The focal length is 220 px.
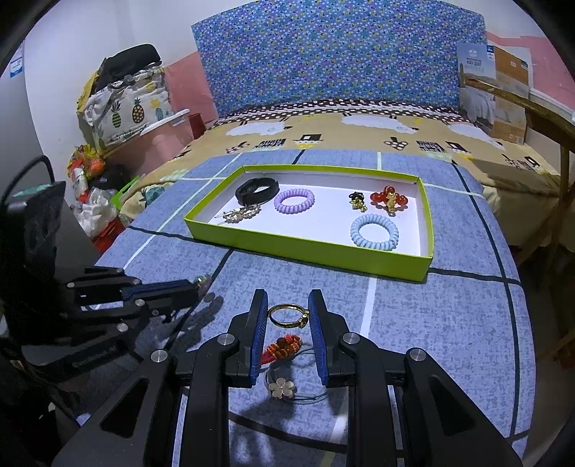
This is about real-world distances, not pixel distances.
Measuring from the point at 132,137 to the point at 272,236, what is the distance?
1.116 metres

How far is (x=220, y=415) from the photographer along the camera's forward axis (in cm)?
4.5

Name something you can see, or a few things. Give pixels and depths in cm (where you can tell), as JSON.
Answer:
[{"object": "green tray", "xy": [324, 251], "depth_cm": 19.6}, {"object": "gold ring", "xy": [287, 316]}, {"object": "red tassel charm", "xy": [284, 347], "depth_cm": 15.1}, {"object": "flower", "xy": [281, 388], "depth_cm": 12.2}]

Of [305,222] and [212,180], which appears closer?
[305,222]

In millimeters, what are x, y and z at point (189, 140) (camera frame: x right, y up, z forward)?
(-579, 606, 1144)

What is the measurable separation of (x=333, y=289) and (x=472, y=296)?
138 mm

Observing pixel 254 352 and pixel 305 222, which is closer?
pixel 254 352

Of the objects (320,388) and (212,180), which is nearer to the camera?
(320,388)

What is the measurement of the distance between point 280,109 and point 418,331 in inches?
54.25

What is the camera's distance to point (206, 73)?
1161 mm

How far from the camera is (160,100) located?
0.864m

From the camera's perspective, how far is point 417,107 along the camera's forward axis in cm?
96.9

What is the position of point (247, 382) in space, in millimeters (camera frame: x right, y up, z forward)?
(-13, -49, 65)

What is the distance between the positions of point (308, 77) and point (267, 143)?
30.96 inches

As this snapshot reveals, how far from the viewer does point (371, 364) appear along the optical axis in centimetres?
6.4

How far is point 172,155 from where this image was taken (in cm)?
100.3

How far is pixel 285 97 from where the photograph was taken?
1215 mm

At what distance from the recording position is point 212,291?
0.207 metres
